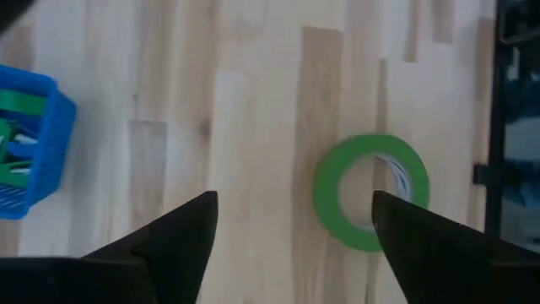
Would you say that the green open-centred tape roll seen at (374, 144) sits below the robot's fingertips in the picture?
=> no
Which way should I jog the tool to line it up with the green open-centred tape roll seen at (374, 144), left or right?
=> right
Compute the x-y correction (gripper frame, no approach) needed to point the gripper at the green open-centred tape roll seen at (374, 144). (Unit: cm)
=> right by 9.9 cm and down by 3.4 cm
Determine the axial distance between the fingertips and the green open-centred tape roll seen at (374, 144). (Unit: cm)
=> ~18.3 cm
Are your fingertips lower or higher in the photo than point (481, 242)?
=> higher
